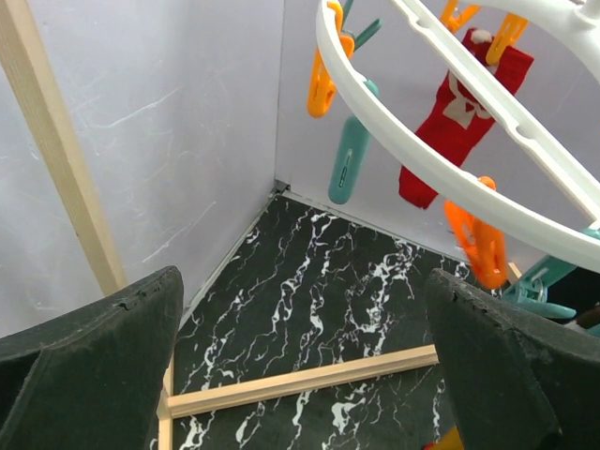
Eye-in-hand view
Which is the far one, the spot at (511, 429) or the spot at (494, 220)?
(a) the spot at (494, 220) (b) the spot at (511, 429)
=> (a) the spot at (494, 220)
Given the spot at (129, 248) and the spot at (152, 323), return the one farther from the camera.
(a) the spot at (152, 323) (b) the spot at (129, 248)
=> (b) the spot at (129, 248)
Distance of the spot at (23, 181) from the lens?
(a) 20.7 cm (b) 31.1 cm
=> (b) 31.1 cm
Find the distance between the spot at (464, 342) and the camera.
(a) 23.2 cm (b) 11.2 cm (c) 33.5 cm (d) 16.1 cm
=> (b) 11.2 cm
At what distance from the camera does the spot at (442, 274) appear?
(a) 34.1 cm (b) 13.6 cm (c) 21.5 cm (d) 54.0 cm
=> (b) 13.6 cm
